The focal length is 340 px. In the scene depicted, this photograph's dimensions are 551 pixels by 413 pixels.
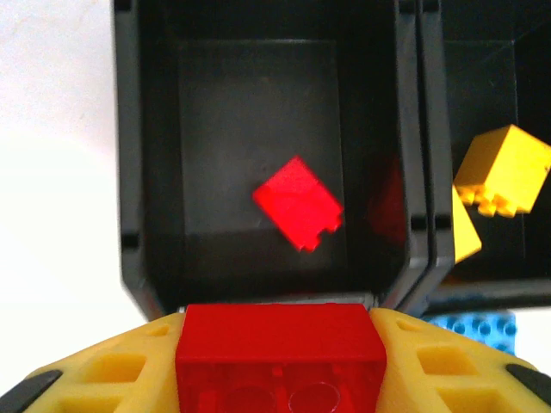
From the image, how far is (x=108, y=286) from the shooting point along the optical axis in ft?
0.653

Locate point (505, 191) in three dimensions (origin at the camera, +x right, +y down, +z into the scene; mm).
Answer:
(129, -8, 188)

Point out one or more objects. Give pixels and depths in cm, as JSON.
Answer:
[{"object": "red lego", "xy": [280, 361], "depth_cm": 6.8}]

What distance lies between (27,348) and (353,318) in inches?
8.14

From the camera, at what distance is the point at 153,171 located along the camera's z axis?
143 mm

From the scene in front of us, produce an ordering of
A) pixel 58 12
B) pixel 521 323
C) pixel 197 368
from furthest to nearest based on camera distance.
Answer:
pixel 521 323
pixel 58 12
pixel 197 368

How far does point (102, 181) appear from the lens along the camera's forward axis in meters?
0.200

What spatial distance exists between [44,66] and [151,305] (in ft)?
0.522

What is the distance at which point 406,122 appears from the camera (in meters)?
0.138

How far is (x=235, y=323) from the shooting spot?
75 millimetres

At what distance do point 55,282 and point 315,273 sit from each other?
154 millimetres

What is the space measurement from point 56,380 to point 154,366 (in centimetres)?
1.7

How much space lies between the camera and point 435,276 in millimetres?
144

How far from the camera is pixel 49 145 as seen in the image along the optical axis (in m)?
0.197

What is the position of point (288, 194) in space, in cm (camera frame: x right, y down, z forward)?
(0.7, -0.6, 17.7)

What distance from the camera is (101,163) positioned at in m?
0.200

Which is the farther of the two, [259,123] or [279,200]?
[259,123]

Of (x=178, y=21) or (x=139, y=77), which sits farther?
(x=178, y=21)
